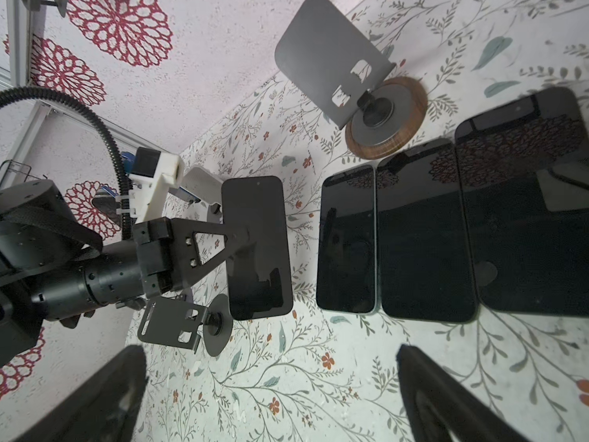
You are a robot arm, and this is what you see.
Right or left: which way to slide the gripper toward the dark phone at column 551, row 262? right
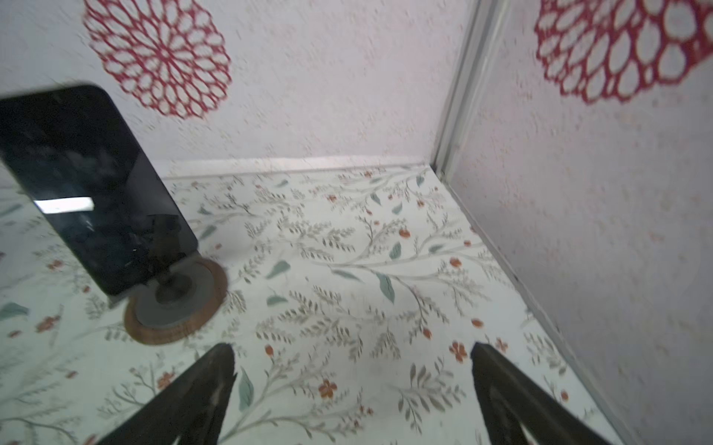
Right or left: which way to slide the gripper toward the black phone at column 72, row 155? left
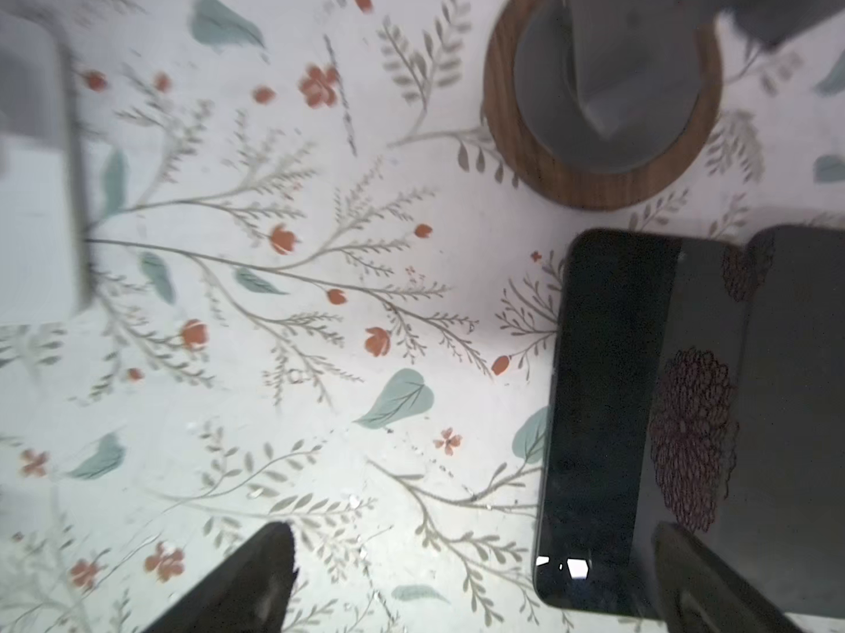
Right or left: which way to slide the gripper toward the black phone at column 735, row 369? right
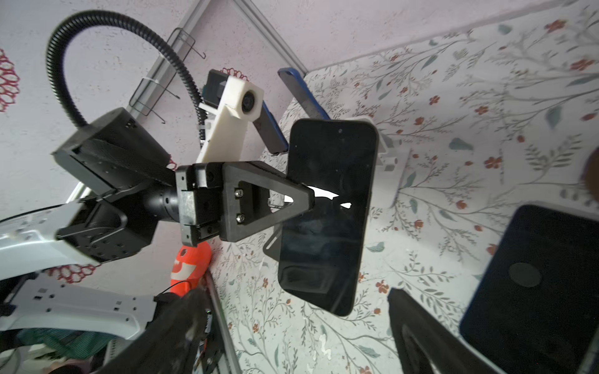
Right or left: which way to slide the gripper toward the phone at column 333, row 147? right
